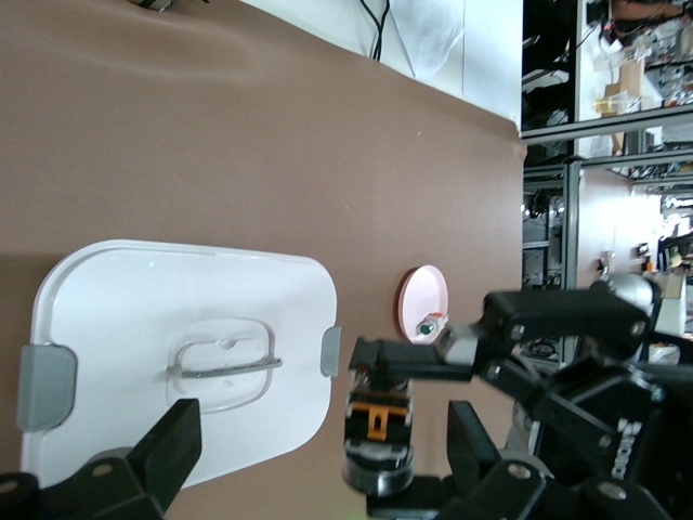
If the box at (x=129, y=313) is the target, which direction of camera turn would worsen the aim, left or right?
Right
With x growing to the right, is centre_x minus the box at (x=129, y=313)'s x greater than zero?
Yes
